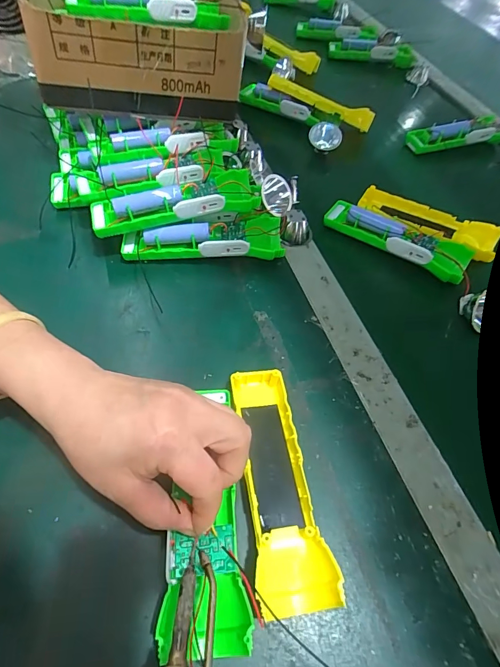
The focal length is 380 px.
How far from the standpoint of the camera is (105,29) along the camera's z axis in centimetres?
35.7

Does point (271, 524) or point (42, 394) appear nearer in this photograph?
point (42, 394)

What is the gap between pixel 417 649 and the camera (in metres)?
0.230

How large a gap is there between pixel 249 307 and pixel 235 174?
14.7 cm

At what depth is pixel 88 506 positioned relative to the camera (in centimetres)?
25.8

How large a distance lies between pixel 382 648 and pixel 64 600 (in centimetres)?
19.8

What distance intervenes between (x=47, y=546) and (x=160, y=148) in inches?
15.41

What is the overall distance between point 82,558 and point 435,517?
247 millimetres

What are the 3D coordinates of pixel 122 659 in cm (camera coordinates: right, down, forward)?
(-7.4, 18.9, 21.4)

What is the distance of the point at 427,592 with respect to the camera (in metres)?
0.248

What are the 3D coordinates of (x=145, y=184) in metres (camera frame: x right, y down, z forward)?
(-0.106, -0.151, 0.384)

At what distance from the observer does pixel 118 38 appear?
1.199 feet

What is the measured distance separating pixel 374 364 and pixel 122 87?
387 millimetres

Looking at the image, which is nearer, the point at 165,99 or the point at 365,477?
the point at 365,477

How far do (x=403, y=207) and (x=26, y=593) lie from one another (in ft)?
1.723

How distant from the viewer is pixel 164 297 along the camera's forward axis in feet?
1.227

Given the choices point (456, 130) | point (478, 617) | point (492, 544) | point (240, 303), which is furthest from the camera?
point (456, 130)

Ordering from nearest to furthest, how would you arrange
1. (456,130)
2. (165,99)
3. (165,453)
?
(165,453) < (165,99) < (456,130)

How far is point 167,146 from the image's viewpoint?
423mm

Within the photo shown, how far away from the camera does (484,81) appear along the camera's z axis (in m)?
1.454

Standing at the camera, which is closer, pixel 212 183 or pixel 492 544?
pixel 492 544

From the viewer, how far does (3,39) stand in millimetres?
555

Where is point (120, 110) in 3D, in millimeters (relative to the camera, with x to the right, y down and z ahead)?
(-144, -247, 420)
